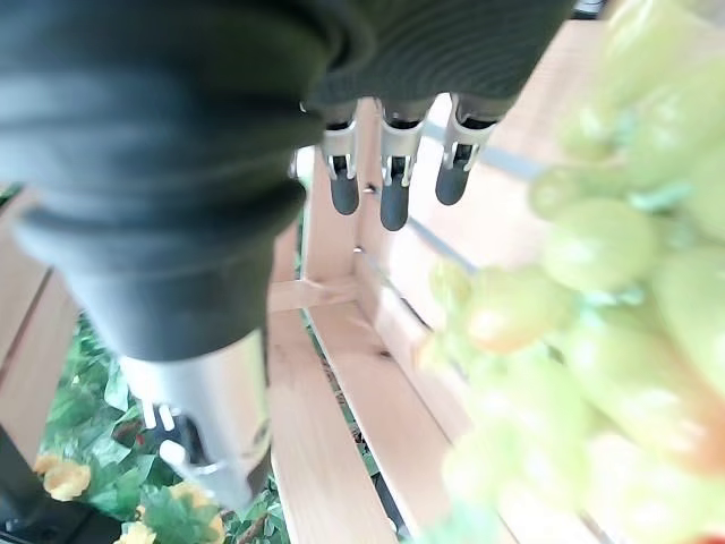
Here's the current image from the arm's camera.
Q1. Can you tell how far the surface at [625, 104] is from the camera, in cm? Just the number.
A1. 10.2

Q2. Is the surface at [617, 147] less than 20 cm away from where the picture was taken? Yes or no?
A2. yes

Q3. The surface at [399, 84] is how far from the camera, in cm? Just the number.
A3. 7.3

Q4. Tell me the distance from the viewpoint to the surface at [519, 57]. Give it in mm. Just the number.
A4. 70

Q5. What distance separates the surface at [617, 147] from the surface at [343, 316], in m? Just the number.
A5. 0.343

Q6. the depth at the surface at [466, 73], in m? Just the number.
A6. 0.072

